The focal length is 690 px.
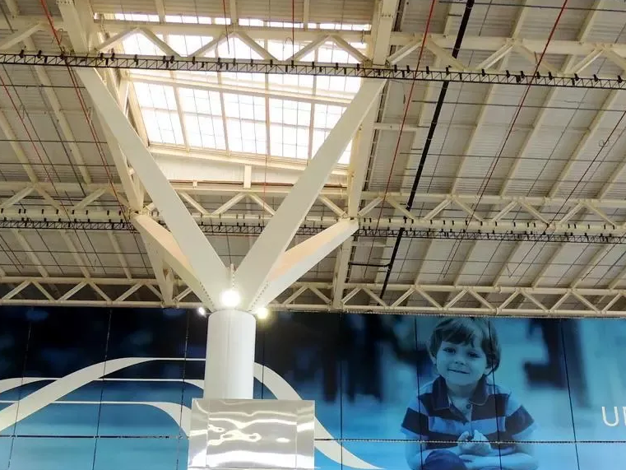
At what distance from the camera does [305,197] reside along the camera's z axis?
13.4 metres

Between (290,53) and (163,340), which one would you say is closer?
(290,53)

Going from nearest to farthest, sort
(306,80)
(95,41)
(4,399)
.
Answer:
1. (95,41)
2. (306,80)
3. (4,399)

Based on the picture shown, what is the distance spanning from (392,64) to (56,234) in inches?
549

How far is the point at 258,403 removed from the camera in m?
13.5

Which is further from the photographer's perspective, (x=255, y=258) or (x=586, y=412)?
(x=586, y=412)

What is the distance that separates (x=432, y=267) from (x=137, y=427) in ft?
38.8

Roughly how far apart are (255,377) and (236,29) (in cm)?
1470

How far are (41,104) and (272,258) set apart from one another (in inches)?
297

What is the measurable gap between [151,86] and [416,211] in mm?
8628

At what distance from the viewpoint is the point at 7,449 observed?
23.8 metres

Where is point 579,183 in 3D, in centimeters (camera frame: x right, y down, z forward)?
(773, -148, 1972)

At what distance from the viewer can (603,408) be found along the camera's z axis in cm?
2524

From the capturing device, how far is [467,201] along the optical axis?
796 inches

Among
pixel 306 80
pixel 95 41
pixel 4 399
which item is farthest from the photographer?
pixel 4 399

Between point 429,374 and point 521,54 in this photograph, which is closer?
point 521,54

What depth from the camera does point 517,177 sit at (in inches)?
765

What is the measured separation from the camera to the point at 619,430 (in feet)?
81.8

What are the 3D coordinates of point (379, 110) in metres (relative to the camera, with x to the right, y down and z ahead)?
(1.63, -3.04, 16.75)

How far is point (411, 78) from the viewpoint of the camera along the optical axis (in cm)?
1367

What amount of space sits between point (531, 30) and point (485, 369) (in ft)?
48.6

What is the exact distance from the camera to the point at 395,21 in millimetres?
14145

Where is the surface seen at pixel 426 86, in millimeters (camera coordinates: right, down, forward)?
(2633, -3451, 15844)
